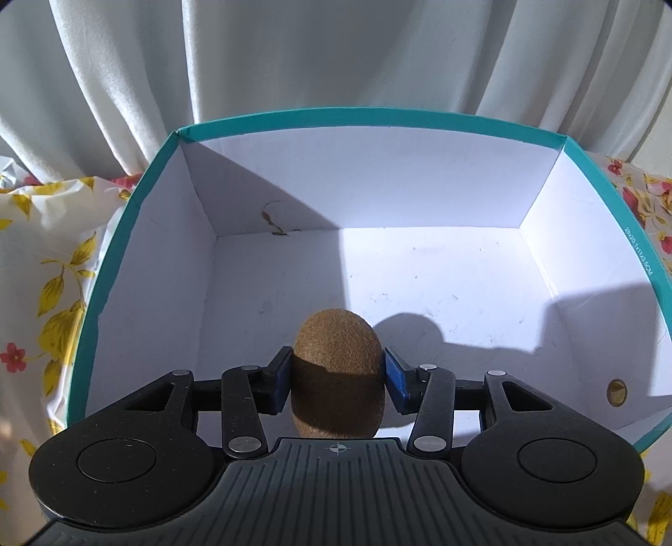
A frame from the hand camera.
[INFO] the brown kiwi at (336, 345) vs the box floor at (420, 273) nearer: The brown kiwi
[INFO] the teal box at (378, 116) camera depth: 17.4 centimetres
[INFO] more remote of the surface at (384, 253) and the surface at (392, 87): The surface at (392, 87)
[INFO] the surface at (324, 337) depth: 13.3 centimetres
[INFO] distance from camera to the surface at (294, 39): 23.5 centimetres
[INFO] camera range to the surface at (221, 38): 20.1 centimetres
[INFO] the surface at (457, 291) camera distance: 22.7 centimetres
